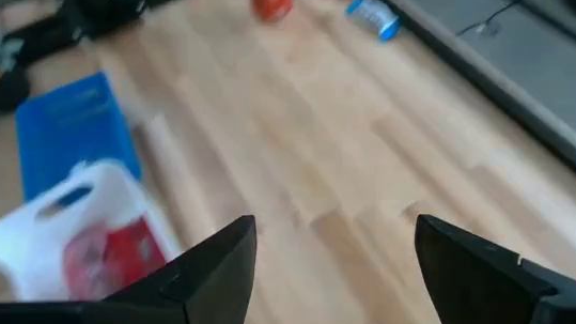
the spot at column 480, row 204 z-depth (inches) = 14.2
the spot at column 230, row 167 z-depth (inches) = 16.9
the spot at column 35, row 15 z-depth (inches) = 25.2
